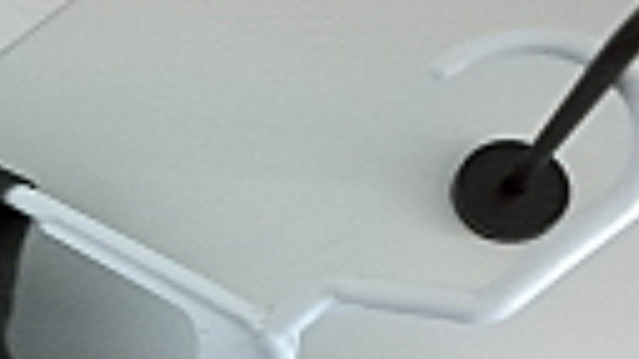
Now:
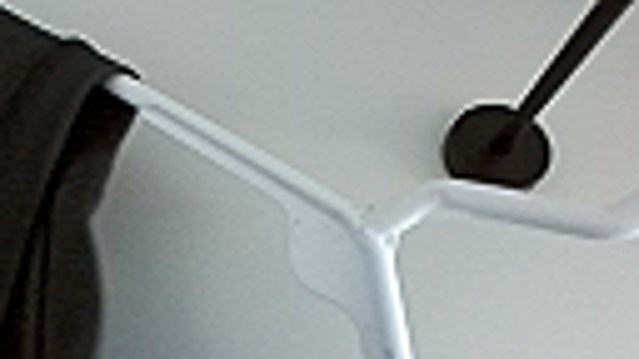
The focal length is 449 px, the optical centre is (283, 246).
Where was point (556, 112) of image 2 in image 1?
[577, 146]
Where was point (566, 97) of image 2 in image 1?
[587, 130]
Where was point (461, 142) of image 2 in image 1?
[471, 183]
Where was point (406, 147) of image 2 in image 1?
[412, 195]
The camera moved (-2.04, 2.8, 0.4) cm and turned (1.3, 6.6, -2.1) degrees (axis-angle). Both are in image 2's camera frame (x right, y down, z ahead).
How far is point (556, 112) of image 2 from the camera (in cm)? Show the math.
Same point in image 1: (577, 146)
Lens distortion: small
Corrected for the turn = (577, 146) rotated by (-1.3, -6.6, 2.1) degrees = (510, 172)
Disparity in y = 172 - 112 = 60 px
Pixels from centre = 172 - 246 = -74 px
Depth = (focal length × move down - pixels from centre × move ahead) / disparity = (449 × 2.8 - (-74) × 0.4) / 60 = (1257.2 - (-29.6)) / 60 = 1286.8 / 60 = 21.4 cm
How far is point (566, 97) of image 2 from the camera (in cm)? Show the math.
Same point in image 1: (587, 130)
Lens distortion: small
Corrected for the turn = (587, 130) rotated by (-1.3, -6.6, 2.1) degrees = (519, 158)
Disparity in y = 158 - 97 = 61 px
Pixels from centre = 158 - 246 = -88 px
Depth = (focal length × move down - pixels from centre × move ahead) / disparity = (449 × 2.8 - (-88) × 0.4) / 61 = (1257.2 - (-35.2)) / 61 = 1292.4 / 61 = 21.2 cm
